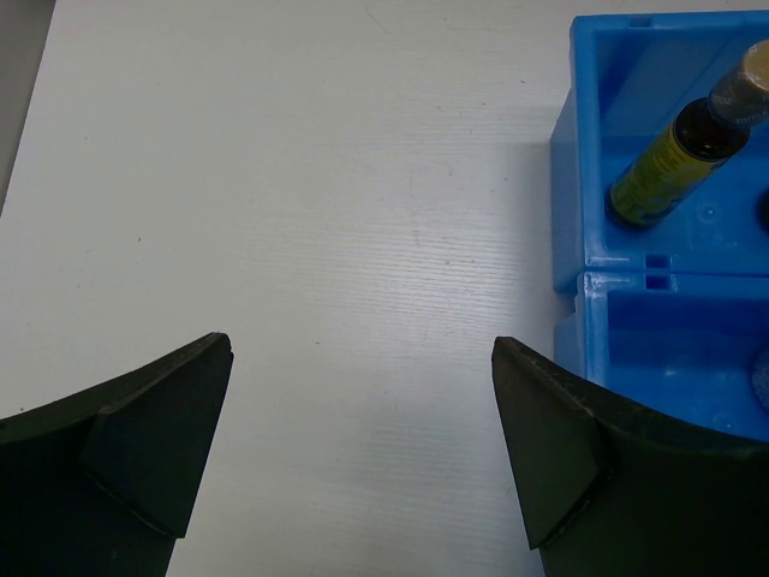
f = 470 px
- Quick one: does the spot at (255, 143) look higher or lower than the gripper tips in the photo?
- In the photo, the spot at (255, 143) appears higher than the gripper tips.
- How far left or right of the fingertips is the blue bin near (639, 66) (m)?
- About 0.168 metres to the right.
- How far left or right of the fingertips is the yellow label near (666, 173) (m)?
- About 0.176 metres to the right.
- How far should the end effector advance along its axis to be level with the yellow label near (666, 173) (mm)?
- Around 149 millimetres forward.
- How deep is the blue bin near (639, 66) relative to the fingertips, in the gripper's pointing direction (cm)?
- Approximately 21.2 centimetres.
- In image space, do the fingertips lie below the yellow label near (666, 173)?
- Yes.
